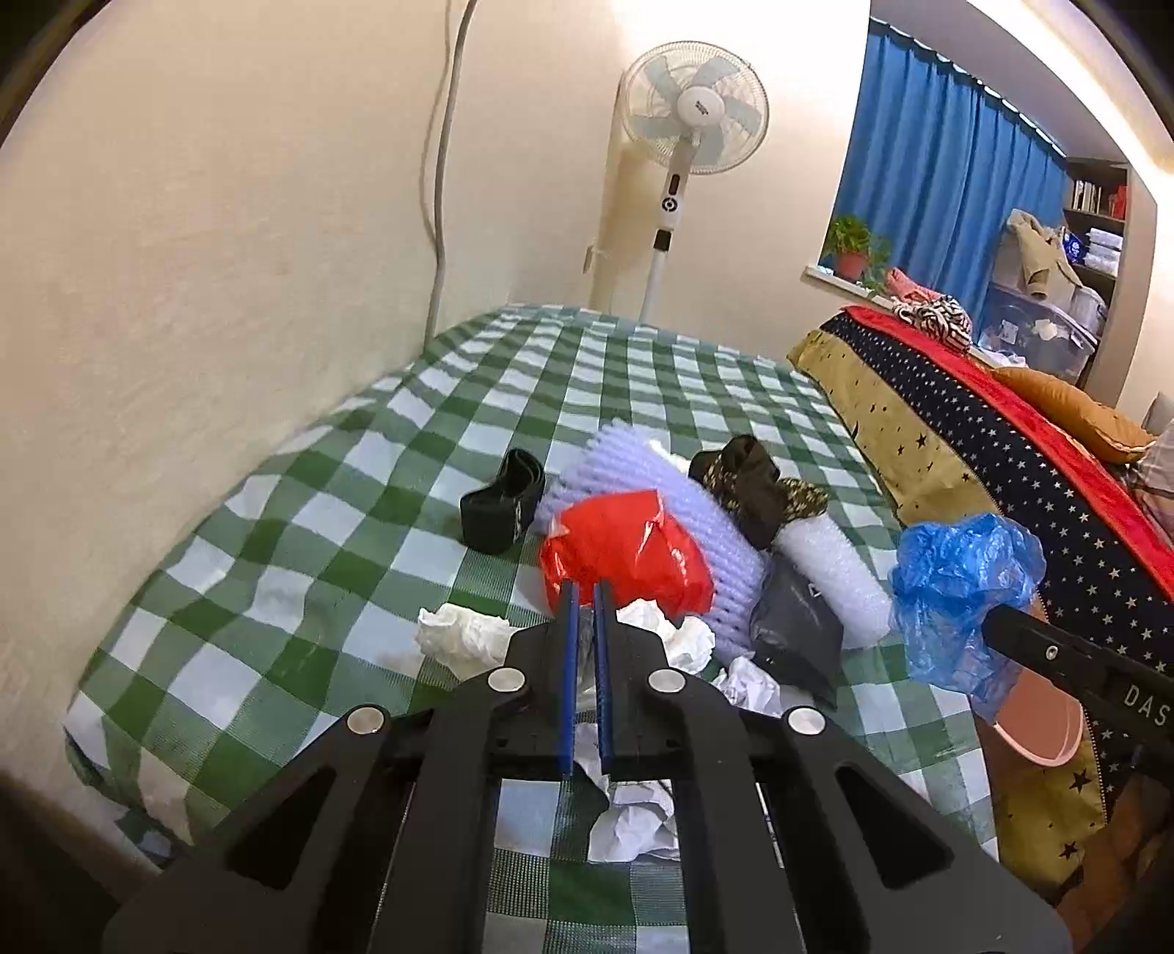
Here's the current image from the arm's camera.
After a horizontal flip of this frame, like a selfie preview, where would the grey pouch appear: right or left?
Left.

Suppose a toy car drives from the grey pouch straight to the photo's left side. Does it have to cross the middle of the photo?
Yes.

